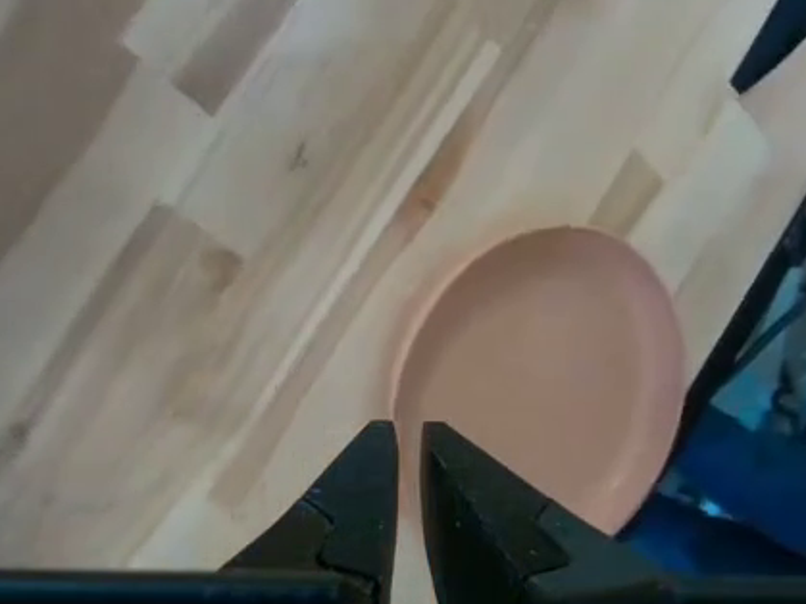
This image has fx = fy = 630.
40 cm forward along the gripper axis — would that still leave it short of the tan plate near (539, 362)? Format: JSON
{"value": false}

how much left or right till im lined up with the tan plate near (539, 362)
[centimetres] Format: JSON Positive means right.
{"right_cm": 8.7}

